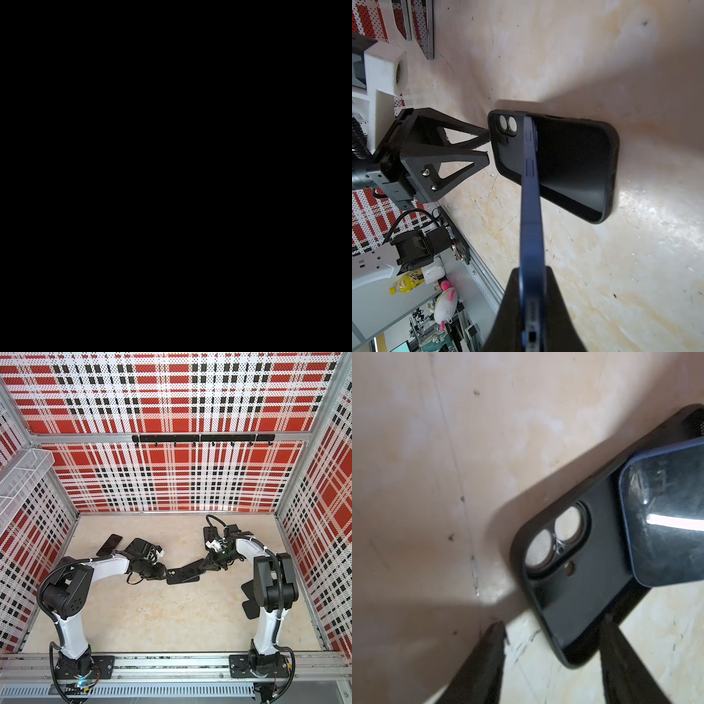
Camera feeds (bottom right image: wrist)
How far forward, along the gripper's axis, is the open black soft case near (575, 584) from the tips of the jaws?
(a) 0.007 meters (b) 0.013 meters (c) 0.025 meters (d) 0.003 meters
c
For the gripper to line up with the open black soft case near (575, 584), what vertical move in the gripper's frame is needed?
Up 0.001 meters
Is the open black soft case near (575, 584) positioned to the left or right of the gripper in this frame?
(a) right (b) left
a
